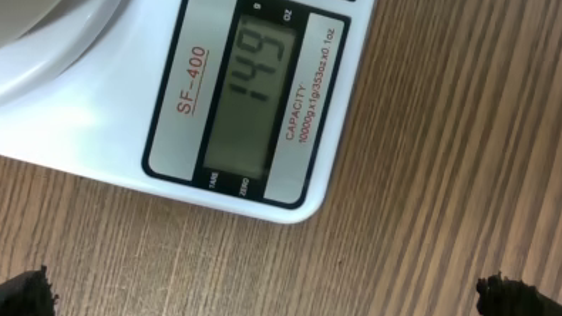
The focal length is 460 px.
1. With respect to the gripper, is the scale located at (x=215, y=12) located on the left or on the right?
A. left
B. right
A. left
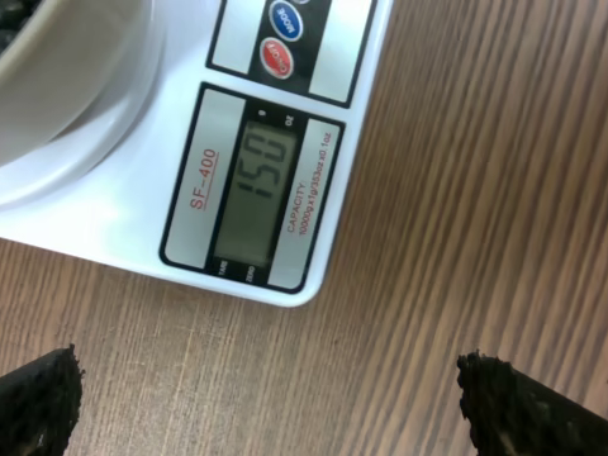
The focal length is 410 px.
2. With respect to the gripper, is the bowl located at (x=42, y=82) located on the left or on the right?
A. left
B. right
A. left
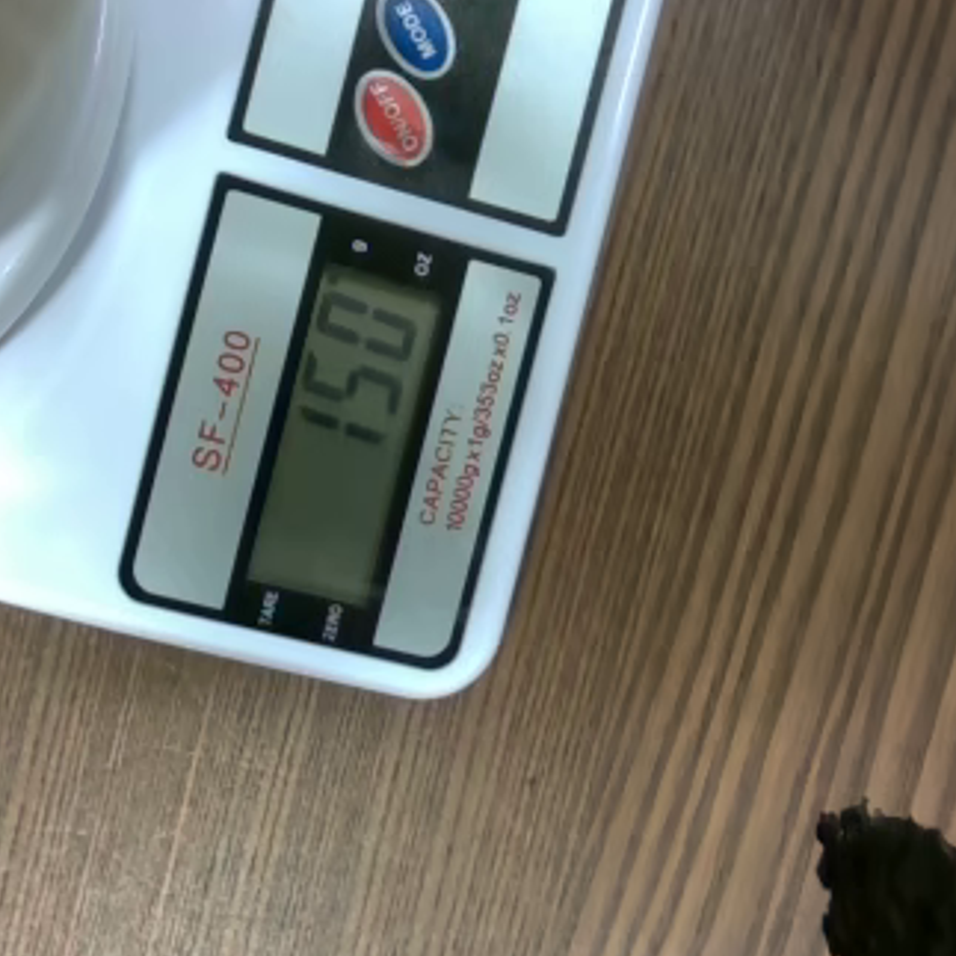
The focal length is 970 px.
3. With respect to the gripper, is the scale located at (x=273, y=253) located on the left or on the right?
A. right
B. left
B. left
